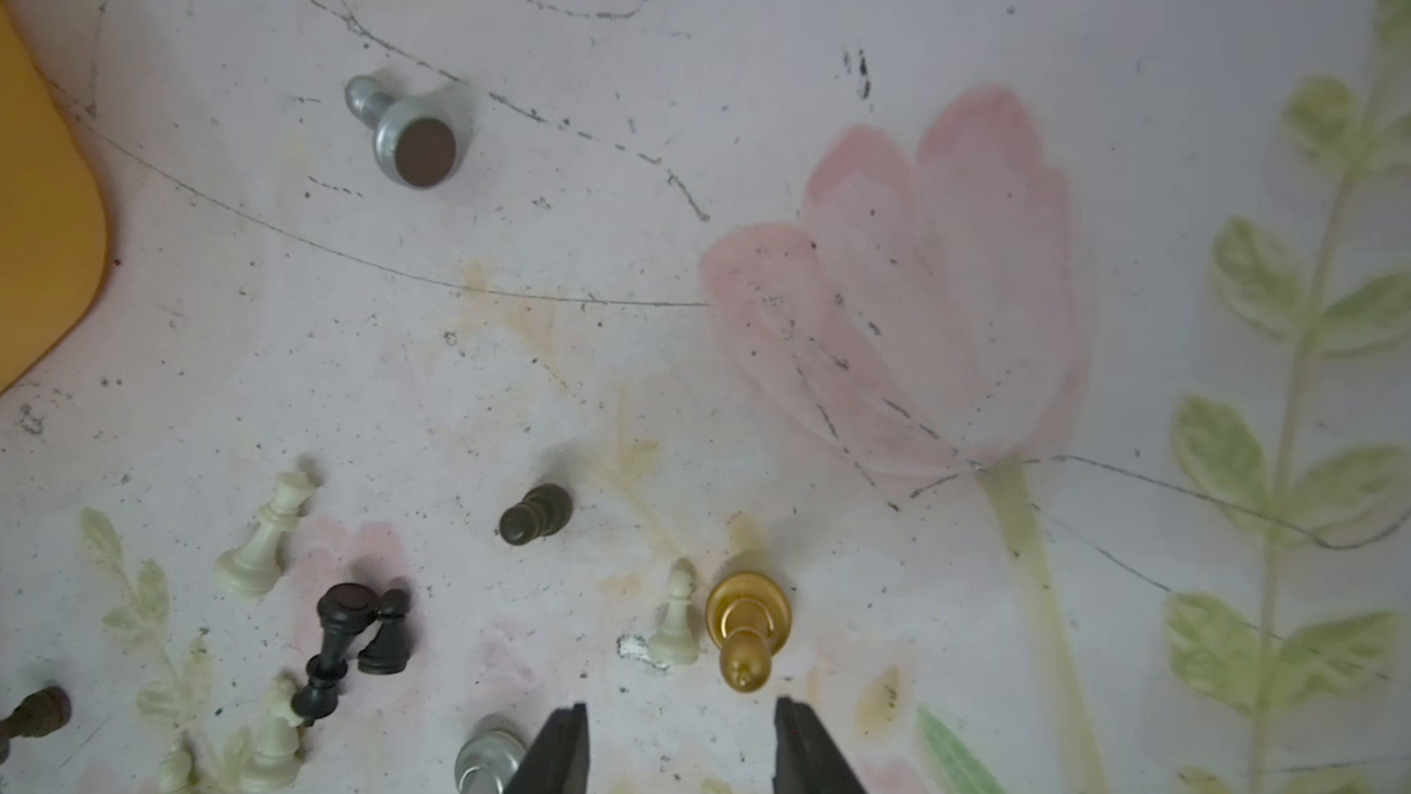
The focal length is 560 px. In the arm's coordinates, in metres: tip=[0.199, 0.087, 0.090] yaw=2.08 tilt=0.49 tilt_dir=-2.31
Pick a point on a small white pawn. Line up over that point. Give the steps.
Small white pawn: at (678, 617)
Going straight down, the gripper lands at: (713, 600)
Error right in the picture ≈ -0.011 m
Error up in the picture ≈ -0.006 m
Picture right, in the arm's axes = (cos(yaw), sin(yaw)) = (cos(2.08), sin(2.08)) = (-0.487, 0.873)
Picture up, in the arm's axes = (-sin(yaw), cos(yaw)) = (-0.873, -0.487)
Move = error right * picture right + error up * picture up = -0.011 * (-0.487, 0.873) + (-0.006) * (-0.873, -0.487) = (0.011, -0.007) m
Target = tip + move = (0.199, 0.087) + (0.011, -0.007) = (0.210, 0.080) m
Distance to move = sqrt(0.011^2 + (-0.007)^2) = 0.013 m
Lined up to begin with (within 0.02 m)? 0.013 < 0.02, so yes
